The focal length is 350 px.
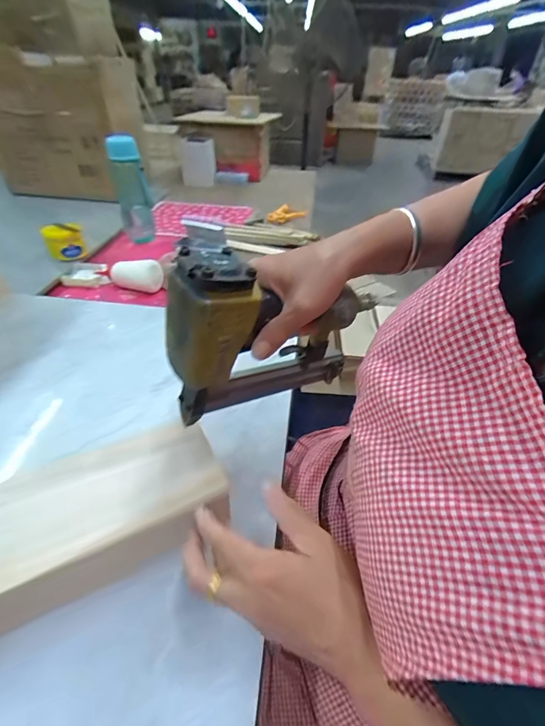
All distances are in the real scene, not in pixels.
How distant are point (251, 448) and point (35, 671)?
257 millimetres

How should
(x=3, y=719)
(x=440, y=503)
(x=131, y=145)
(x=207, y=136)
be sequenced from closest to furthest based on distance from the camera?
1. (x=440, y=503)
2. (x=3, y=719)
3. (x=131, y=145)
4. (x=207, y=136)

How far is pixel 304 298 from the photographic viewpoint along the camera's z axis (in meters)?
0.295

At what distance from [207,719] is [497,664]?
22.4 centimetres

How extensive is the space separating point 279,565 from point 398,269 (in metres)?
0.283

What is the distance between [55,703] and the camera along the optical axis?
25.4 centimetres

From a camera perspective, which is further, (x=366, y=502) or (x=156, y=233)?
(x=156, y=233)

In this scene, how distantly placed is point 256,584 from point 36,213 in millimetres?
1339

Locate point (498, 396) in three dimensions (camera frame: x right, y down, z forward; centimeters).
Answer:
(10.2, 1.5, 16.0)

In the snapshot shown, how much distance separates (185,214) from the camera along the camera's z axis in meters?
1.130

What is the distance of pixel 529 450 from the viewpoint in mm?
143

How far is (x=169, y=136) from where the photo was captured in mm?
2144

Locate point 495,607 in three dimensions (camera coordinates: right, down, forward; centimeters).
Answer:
(8.5, 9.3, 13.5)

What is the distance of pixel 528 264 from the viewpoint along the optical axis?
0.169 m

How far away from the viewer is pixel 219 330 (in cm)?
26.2

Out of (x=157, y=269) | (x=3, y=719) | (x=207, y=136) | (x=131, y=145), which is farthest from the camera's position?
(x=207, y=136)

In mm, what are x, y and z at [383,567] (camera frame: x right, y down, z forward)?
(57, 105, 182)

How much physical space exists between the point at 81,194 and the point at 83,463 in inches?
46.70

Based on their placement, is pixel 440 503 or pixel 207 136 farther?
pixel 207 136

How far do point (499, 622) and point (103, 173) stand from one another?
1286mm

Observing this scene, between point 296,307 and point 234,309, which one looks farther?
point 296,307

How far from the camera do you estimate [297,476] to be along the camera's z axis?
0.421 meters

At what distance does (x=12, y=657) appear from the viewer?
272 millimetres
